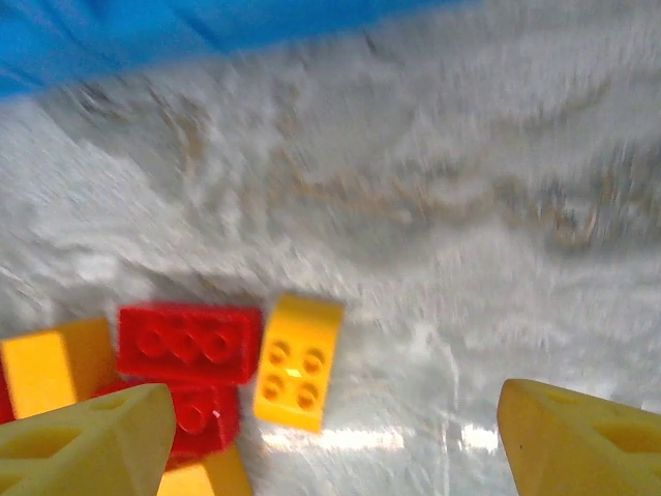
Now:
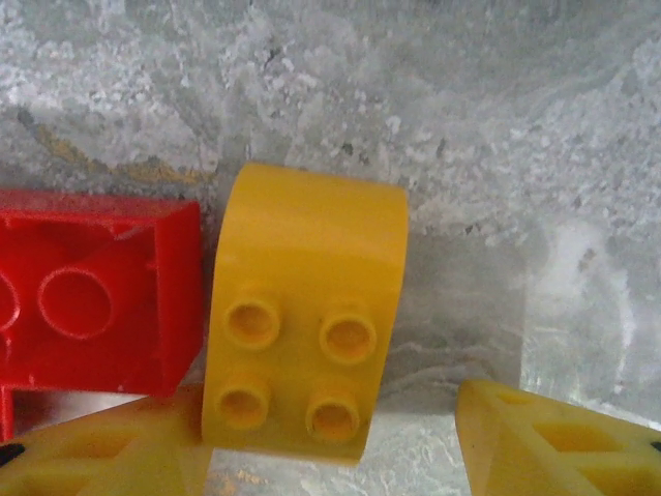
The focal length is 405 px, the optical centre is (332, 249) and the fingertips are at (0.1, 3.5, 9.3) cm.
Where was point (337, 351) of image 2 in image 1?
[308, 372]
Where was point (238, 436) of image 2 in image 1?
[269, 408]
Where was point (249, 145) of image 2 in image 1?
[282, 285]
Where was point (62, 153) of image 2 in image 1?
[209, 288]
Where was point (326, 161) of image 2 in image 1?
[312, 291]
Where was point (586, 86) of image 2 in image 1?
[418, 263]
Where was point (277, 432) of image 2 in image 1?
[284, 406]
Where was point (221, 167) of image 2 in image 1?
[270, 294]
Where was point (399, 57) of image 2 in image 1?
[341, 254]
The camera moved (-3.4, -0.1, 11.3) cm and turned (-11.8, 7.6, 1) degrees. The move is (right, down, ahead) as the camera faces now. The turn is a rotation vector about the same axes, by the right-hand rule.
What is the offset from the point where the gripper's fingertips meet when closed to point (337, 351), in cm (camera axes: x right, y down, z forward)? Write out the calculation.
Match in image 1: (308, 372)
Lens distortion: small
Without the rotation = (308, 372) rotated by (11.8, -7.6, -1) degrees = (257, 287)
Disparity in x = 257 - 337 = -80 px
Pixels from centre = 257 - 332 = -75 px
Depth = (focal length * move right - pixels from centre * move ahead) / disparity = (405 * (-3.4) - (-75) * 11.3) / (-80) = (-1377 - (-847.5)) / (-80) = -529.5 / (-80) = 6.6 cm
Right of the camera = (x - centre x) * depth / focal length = (337 - 332) * 6.6 / 405 = 0.1 cm
Down from the camera = (y - centre y) * depth / focal length = (351 - 249) * 6.6 / 405 = 1.7 cm
Offset = (right, down, depth) - fingertips = (0.1, 1.7, 6.6) - (0.1, 3.5, 9.3) = (0.0, -1.8, -2.7) cm
Would the fingertips close on that exact spot? no
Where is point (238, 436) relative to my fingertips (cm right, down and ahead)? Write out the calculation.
Match in image 1: (269, 408)
Lens distortion: small
Without the rotation = (269, 408) rotated by (11.8, -7.6, -1) degrees = (220, 322)
Disparity in y = 322 - 436 = -114 px
Pixels from centre = 322 - 249 = 73 px
Depth = (focal length * move down - pixels from centre * move ahead) / disparity = (405 * (-0.1) - 73 * 11.3) / (-114) = (-40.5 - 824.9) / (-114) = -865.4 / (-114) = 7.6 cm
Right of the camera = (x - centre x) * depth / focal length = (238 - 332) * 7.6 / 405 = -1.8 cm
Down from the camera = (y - centre y) * depth / focal length = (436 - 249) * 7.6 / 405 = 3.5 cm
Offset = (right, down, depth) - fingertips = (-1.8, 3.5, 7.6) - (0.1, 3.5, 9.3) = (-1.9, 0.0, -1.7) cm
Would the fingertips close on that exact spot? yes
